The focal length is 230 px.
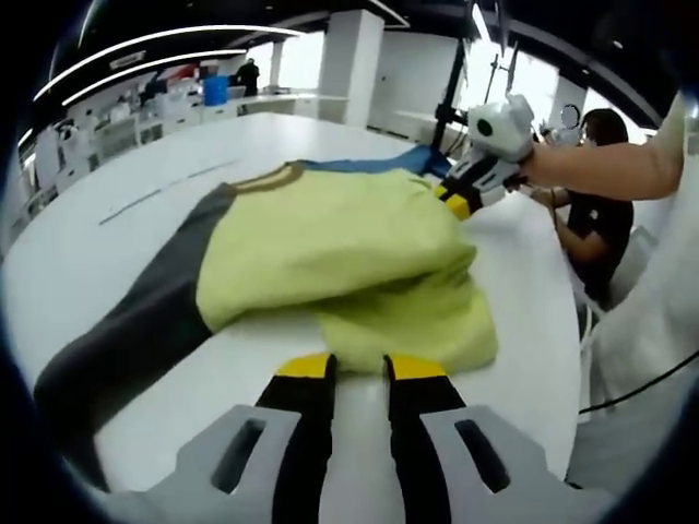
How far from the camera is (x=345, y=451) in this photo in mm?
88

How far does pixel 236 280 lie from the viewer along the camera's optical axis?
135 millimetres

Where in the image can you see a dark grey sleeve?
[119,338]

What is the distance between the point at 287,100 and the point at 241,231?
2913 mm

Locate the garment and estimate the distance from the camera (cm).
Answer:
(327, 246), 14.4 cm

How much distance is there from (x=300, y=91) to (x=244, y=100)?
2650 mm

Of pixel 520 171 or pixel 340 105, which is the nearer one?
pixel 520 171

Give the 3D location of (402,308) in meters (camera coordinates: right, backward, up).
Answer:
(0.029, -0.150, -0.032)

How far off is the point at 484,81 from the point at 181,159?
447.9 centimetres

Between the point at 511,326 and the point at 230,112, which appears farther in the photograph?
the point at 230,112

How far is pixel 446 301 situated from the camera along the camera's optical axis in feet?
0.502

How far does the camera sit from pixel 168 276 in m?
0.132

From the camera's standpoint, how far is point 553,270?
237mm

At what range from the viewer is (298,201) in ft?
0.787

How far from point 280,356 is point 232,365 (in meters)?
0.030

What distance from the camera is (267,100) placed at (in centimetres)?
199.7

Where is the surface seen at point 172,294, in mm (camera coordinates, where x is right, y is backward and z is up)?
(-127, -119, -23)

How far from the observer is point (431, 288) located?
0.159 m

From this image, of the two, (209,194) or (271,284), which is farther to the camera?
(209,194)
